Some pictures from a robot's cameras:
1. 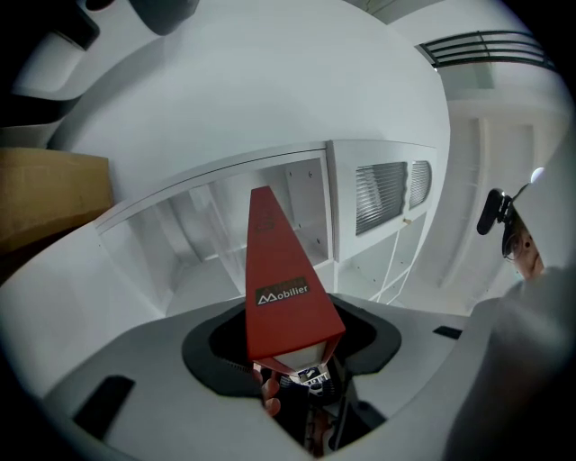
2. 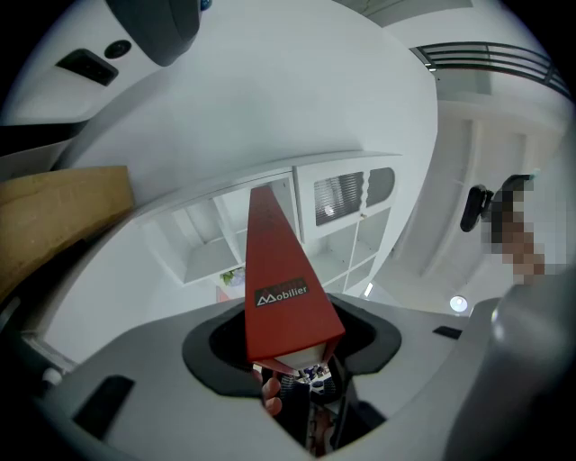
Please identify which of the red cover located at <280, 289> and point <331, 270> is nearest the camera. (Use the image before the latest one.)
The red cover located at <280, 289>.
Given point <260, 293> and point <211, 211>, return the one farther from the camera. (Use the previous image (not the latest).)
Point <211, 211>.
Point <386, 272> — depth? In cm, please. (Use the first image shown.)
53.9 cm.
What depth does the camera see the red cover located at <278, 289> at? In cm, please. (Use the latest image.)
8.9 cm.
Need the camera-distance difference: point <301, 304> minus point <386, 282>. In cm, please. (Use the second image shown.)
-410.6 cm.
